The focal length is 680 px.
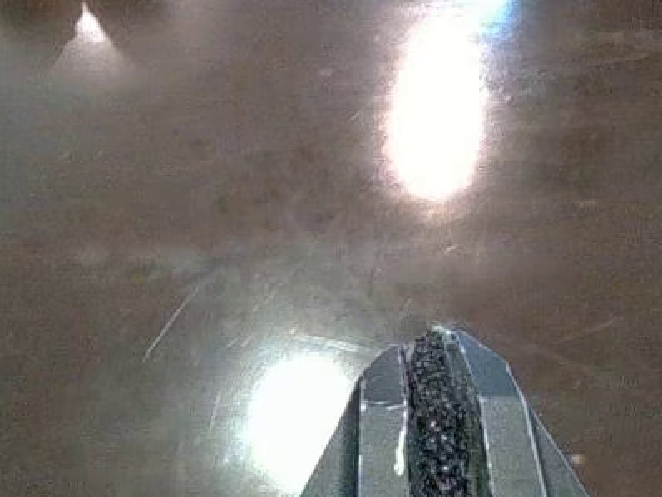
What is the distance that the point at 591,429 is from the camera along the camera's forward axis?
0.184 meters

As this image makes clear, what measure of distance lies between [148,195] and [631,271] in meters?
0.181

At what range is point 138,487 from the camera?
178 millimetres

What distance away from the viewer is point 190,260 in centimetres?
24.4

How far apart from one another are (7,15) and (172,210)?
0.751ft

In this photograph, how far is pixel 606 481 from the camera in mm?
173

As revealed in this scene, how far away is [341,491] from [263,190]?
0.203m

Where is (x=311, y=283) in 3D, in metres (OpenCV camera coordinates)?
(-0.006, 0.012, 0.232)

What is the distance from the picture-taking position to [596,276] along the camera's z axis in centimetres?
22.8

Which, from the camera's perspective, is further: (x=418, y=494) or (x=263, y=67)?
(x=263, y=67)

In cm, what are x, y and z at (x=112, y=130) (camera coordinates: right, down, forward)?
(-9.8, -5.2, 31.2)

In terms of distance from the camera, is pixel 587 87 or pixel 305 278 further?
pixel 587 87

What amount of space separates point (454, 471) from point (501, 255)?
170 mm

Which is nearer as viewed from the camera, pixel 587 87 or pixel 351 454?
pixel 351 454

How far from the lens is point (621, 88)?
0.318m

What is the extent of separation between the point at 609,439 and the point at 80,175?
22.3 cm

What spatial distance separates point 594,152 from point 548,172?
0.085 feet

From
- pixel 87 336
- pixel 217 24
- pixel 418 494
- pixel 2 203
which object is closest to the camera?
pixel 418 494

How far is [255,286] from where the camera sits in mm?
232

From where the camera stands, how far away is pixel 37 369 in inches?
8.26

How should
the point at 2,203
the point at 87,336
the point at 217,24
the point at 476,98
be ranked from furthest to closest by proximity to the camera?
the point at 217,24
the point at 476,98
the point at 2,203
the point at 87,336

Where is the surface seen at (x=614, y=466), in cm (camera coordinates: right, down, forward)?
(7.5, 5.8, 17.6)

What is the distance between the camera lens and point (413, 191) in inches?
10.52
